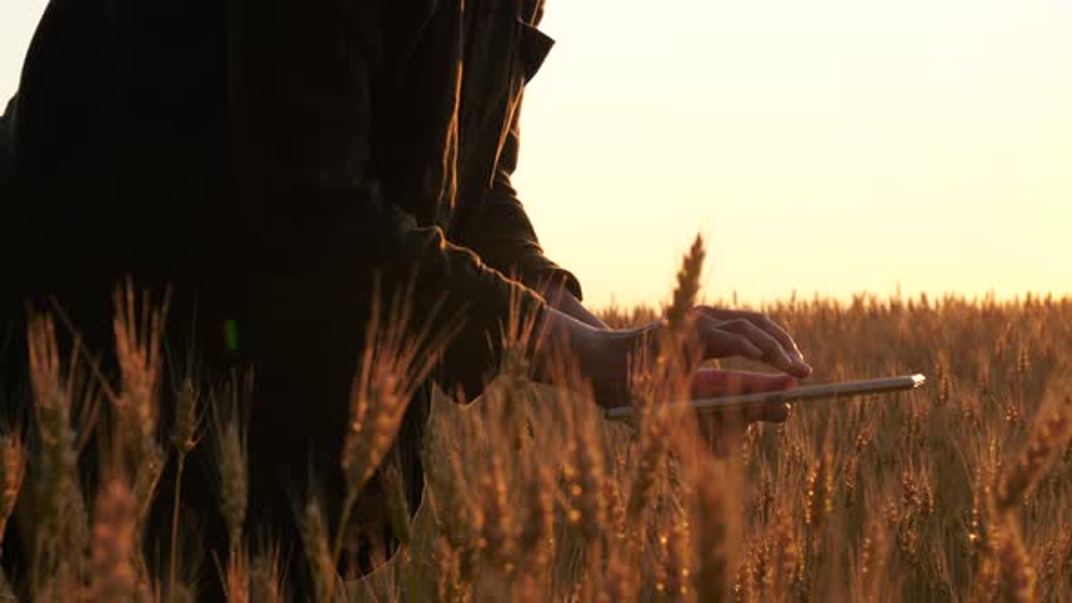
Operator: longest dimension the tablet
(in meters) No need to be exact.
Robot: About 0.2m.
Operator: Find the distance between the tablet and the camera. (in meters) No need to be exact.
Robot: Maybe 1.4m.
